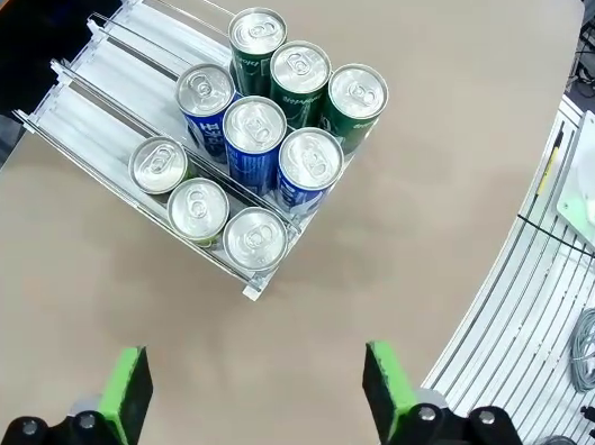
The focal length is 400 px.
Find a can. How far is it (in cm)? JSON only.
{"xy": [299, 64], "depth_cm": 32.5}
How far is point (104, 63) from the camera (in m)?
0.476
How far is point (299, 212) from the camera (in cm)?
42.9
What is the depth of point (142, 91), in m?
0.469
